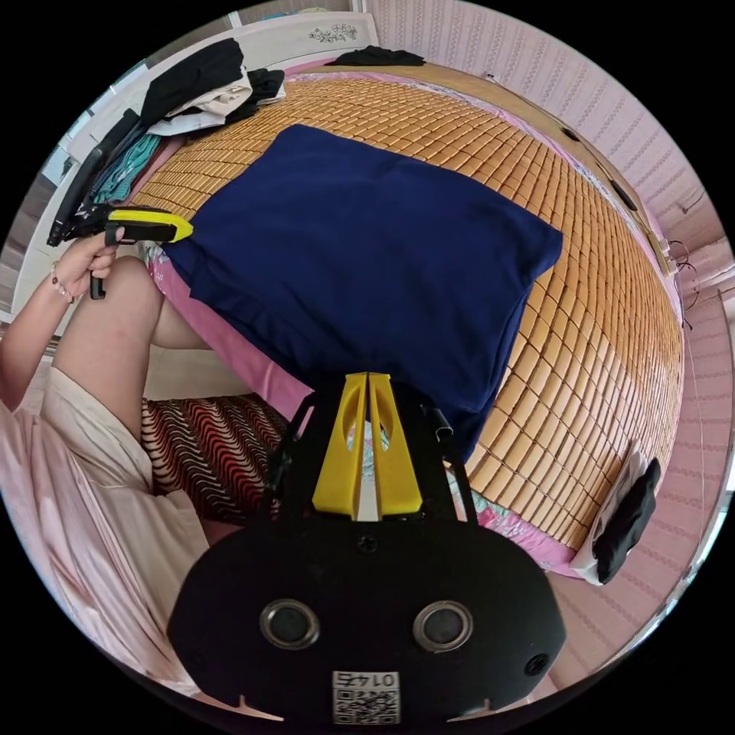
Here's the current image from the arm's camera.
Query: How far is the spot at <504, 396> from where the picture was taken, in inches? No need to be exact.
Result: 8 inches
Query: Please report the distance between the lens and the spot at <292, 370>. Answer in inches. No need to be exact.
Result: 8 inches
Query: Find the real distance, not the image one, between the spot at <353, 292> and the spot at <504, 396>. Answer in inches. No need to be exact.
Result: 7 inches
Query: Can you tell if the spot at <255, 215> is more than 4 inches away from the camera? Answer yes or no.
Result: Yes
